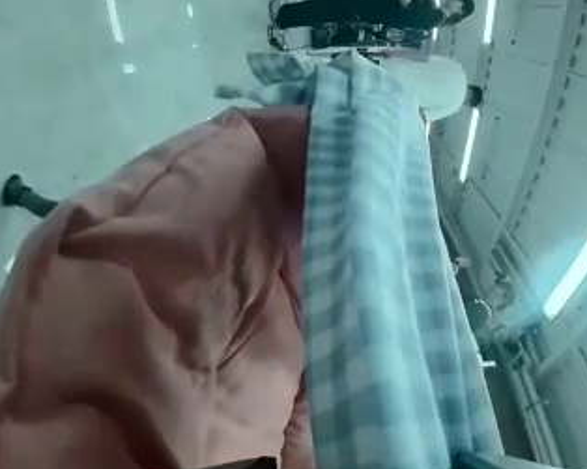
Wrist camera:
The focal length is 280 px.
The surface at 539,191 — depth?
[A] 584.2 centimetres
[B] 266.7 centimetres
[B] 266.7 centimetres
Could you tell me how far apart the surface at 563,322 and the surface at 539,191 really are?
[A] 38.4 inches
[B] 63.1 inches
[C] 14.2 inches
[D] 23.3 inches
[B] 63.1 inches
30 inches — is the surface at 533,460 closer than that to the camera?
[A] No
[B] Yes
[A] No
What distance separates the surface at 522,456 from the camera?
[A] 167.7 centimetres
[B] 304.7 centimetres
[A] 167.7 centimetres
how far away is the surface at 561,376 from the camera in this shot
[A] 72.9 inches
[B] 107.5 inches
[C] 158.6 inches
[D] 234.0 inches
[A] 72.9 inches
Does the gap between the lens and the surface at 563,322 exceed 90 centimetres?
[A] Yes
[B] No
[A] Yes
